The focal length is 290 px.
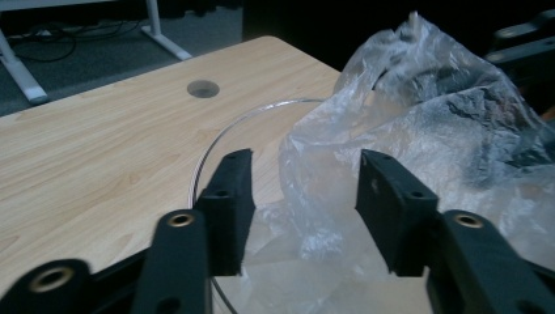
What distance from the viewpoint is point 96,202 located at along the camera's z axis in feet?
0.936

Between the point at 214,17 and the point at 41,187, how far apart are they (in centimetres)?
226.3

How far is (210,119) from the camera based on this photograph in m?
0.400

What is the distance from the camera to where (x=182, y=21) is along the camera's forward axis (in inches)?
81.95

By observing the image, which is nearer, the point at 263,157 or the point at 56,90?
the point at 263,157

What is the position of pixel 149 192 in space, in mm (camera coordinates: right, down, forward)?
(-137, 38, 304)

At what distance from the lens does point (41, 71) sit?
141.1 centimetres

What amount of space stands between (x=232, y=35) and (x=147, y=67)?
2.370 ft

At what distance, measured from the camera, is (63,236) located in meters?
0.257

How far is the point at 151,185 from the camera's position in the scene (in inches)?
12.24

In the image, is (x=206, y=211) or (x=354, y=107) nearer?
(x=206, y=211)

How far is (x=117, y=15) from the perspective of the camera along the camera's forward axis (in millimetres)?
1895

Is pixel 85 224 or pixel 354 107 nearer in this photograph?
pixel 354 107

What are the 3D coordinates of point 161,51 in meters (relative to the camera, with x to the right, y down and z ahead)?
(-0.711, -0.647, 1.729)

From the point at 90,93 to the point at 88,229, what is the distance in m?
0.222

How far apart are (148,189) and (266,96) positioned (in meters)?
0.240

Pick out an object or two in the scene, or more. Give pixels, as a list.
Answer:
- bag (424, 111)

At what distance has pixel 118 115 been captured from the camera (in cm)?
37.6
